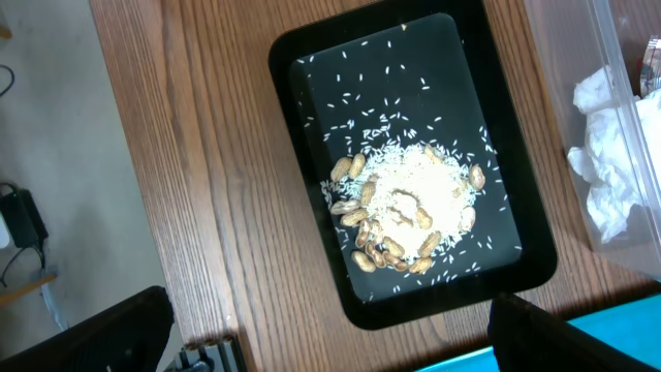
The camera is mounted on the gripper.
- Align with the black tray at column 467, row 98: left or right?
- Right.
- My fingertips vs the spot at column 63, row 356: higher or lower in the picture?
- Higher.
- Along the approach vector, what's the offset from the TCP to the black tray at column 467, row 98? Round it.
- 0.25 m.
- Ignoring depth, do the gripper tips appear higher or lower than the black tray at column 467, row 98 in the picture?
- Lower.
